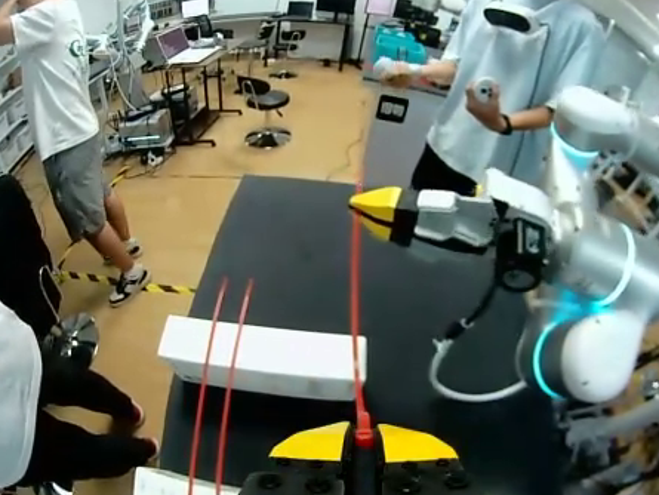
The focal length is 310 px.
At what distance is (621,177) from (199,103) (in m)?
5.083

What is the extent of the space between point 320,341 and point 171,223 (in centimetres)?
168.2

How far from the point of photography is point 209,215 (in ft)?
5.898

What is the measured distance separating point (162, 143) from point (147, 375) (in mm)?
1783

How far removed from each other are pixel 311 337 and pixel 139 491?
30.7cm

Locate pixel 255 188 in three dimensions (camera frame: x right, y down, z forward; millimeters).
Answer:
(-184, -147, 758)

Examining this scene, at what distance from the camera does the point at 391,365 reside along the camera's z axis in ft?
1.595

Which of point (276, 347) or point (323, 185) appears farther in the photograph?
point (323, 185)

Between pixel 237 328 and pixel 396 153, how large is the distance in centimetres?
158.8

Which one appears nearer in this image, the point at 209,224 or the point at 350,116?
the point at 209,224

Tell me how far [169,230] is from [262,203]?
1266 mm

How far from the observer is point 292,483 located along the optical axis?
0.190ft

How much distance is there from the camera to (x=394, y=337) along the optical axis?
522 millimetres

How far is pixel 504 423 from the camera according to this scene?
417 millimetres

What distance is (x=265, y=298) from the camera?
55.3cm

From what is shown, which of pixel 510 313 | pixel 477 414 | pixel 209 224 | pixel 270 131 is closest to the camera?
pixel 477 414

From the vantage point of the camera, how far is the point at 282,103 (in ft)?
6.805

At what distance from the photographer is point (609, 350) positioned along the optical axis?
0.680 feet

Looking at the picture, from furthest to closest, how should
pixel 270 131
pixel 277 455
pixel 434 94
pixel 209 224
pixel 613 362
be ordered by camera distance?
pixel 270 131
pixel 209 224
pixel 434 94
pixel 613 362
pixel 277 455

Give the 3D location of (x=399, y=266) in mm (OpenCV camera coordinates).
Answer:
(142, 37, 631)

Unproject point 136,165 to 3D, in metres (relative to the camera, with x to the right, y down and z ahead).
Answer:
(-1.562, -0.707, 2.141)

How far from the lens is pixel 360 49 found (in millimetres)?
3912

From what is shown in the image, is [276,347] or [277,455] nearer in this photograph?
[277,455]
